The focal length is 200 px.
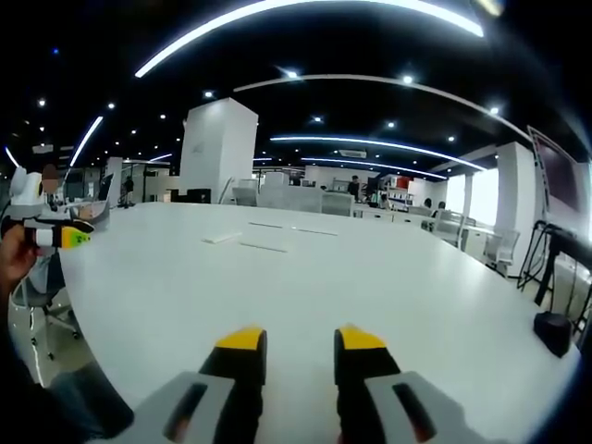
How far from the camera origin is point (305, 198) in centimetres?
136.6

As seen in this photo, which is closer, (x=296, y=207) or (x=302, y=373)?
(x=302, y=373)

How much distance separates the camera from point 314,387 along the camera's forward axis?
0.325 ft

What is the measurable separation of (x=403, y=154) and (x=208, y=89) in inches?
216.46

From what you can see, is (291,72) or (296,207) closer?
(296,207)

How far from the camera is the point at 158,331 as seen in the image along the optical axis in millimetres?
122

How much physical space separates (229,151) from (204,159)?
17.38 inches

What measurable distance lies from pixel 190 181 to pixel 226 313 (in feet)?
11.317

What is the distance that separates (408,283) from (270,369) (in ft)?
0.814

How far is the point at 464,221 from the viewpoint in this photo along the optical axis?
181.0cm

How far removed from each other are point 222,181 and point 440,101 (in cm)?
402.6

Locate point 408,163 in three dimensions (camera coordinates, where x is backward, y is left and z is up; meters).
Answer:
(-5.187, -3.493, 2.282)

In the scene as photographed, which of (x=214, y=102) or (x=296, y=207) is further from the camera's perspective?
(x=214, y=102)

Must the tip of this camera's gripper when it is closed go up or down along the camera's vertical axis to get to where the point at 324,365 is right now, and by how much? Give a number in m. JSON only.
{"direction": "down", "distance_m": 0.040}

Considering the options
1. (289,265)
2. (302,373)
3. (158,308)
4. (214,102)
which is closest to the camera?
(302,373)

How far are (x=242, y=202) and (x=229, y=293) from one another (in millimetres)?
2766

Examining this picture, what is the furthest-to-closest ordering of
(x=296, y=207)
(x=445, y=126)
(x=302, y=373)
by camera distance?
(x=445, y=126) > (x=296, y=207) > (x=302, y=373)

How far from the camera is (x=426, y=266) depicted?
34.6cm

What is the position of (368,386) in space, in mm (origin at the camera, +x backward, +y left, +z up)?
(-58, -29, -61)

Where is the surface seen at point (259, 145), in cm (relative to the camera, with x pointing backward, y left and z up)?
(-549.2, 118.4, 275.6)

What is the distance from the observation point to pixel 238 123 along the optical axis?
2.885m

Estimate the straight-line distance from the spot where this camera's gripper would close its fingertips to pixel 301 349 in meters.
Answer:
0.037

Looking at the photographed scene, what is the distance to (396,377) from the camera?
0.060 meters

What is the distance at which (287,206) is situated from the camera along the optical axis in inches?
55.08

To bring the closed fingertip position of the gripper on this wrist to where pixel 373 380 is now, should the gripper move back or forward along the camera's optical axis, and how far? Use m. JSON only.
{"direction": "back", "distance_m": 0.067}

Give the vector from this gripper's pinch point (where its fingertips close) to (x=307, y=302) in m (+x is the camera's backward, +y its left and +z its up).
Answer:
(-0.081, 0.001, -0.020)

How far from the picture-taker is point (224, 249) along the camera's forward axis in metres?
0.369
